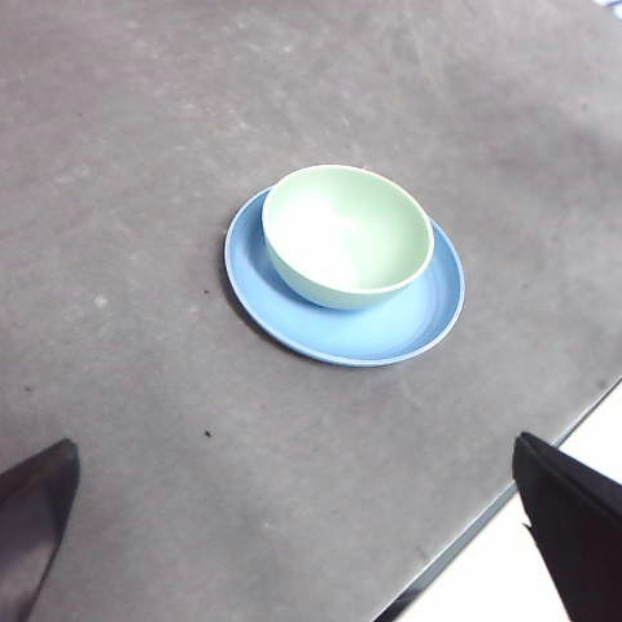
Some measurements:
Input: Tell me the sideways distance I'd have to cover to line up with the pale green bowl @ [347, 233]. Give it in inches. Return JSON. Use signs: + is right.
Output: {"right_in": 1.7}
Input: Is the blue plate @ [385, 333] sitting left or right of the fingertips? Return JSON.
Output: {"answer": "right"}
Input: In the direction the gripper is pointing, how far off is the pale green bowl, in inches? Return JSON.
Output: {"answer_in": 15.8}
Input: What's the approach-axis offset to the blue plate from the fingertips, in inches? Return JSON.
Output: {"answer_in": 12.7}
